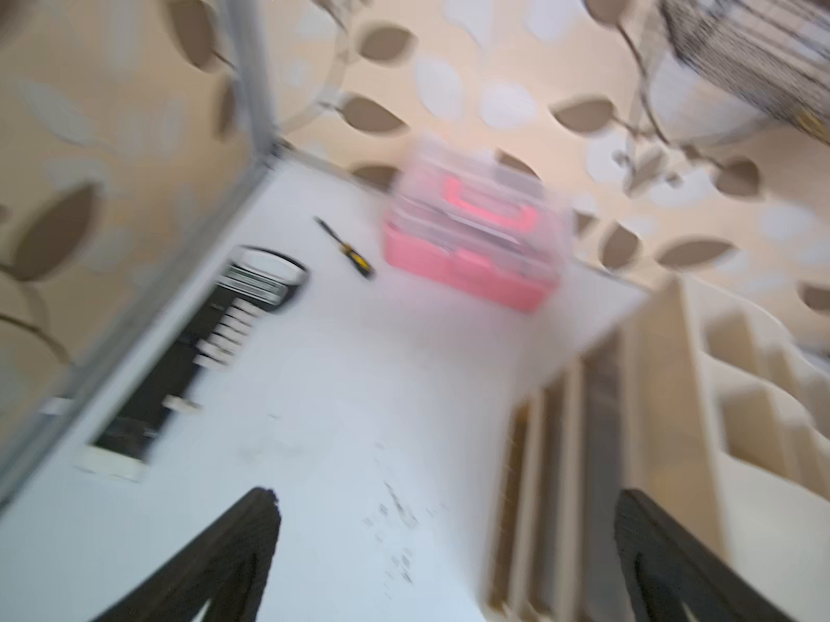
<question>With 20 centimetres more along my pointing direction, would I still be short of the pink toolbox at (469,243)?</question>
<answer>Yes</answer>
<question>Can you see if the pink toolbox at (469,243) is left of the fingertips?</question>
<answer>No</answer>
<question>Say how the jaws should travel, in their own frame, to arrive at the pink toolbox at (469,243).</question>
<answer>Right: 2.9 centimetres, down: 4.9 centimetres and forward: 39.5 centimetres</answer>
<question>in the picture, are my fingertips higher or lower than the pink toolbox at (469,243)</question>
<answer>Lower</answer>
